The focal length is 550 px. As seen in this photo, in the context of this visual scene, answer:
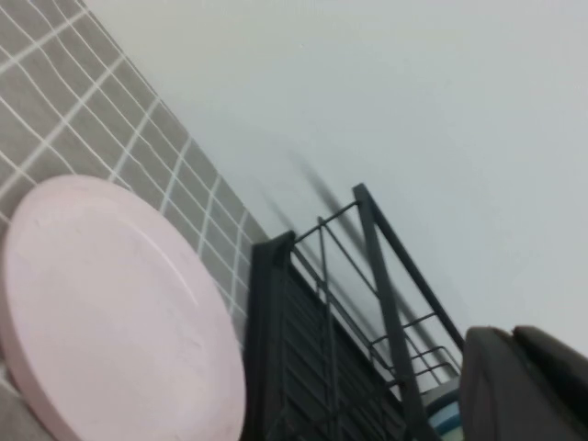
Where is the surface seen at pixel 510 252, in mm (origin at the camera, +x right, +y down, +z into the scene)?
(239, 27, 607)

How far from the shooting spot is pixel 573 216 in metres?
0.581

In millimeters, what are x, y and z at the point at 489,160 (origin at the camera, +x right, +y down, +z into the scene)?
(199, -67, 558)

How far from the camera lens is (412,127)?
1.791 feet

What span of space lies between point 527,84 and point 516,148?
0.206ft

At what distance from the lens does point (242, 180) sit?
0.584m

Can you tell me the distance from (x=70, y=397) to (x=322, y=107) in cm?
36.3

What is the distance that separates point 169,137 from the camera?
520 millimetres

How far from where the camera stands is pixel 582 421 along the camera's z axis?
79 mm

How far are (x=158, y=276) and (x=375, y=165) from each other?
0.271 meters

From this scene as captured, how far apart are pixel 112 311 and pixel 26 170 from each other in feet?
0.314

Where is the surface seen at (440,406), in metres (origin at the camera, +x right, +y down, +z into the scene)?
(0.140, 0.167, 0.522)

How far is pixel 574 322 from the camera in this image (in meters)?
0.649

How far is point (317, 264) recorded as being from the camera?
630 millimetres

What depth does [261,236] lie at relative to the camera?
1.979 ft

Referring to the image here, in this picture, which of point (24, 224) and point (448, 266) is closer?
point (24, 224)

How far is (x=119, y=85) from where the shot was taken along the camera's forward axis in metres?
0.481

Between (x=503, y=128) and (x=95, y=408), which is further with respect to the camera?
(x=503, y=128)

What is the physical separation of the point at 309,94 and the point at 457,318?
321mm

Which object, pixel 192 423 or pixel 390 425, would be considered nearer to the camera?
pixel 192 423

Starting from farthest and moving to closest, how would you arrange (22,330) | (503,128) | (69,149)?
1. (503,128)
2. (69,149)
3. (22,330)

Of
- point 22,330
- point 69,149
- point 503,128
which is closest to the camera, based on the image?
point 22,330

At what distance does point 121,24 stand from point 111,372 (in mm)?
338
